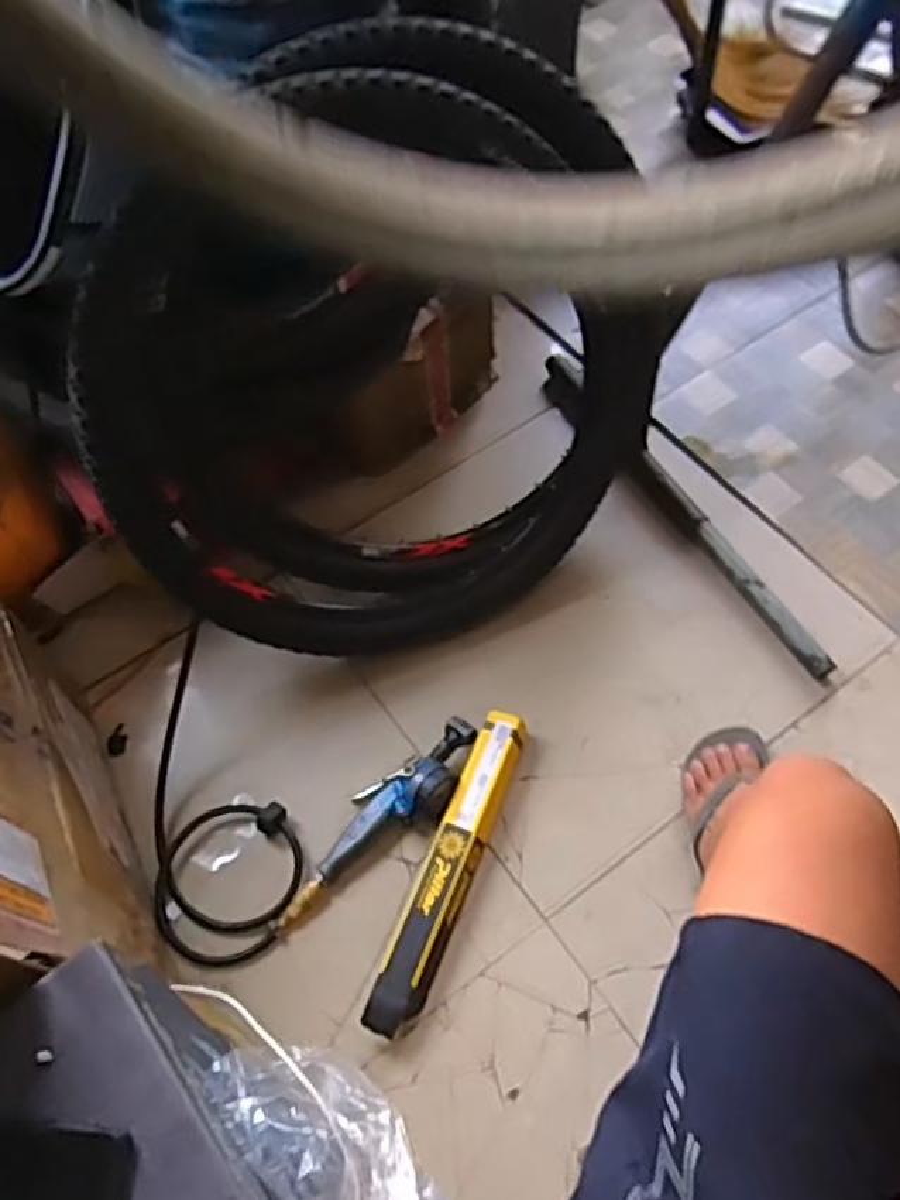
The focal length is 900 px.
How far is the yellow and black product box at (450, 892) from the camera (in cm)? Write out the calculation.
Opposite edges: (511, 713), (381, 1036)
True size ~ 40.3 cm
Size in pixels = sqrt((511 - 381)**2 + (1036 - 713)**2) = 348 px
Depth = focal length * true size / size in pixels = 900 * 40.3 / 348 = 104.2 cm
